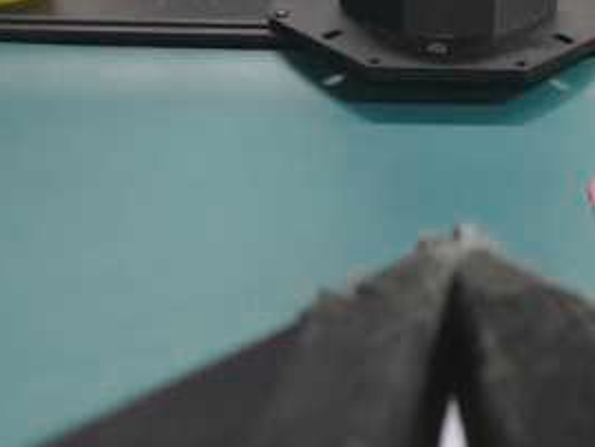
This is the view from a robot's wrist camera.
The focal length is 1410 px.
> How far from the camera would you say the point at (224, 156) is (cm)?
67.7 cm
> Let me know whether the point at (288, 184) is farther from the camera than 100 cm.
no
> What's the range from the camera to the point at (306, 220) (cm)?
63.2 cm
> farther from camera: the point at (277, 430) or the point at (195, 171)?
the point at (195, 171)
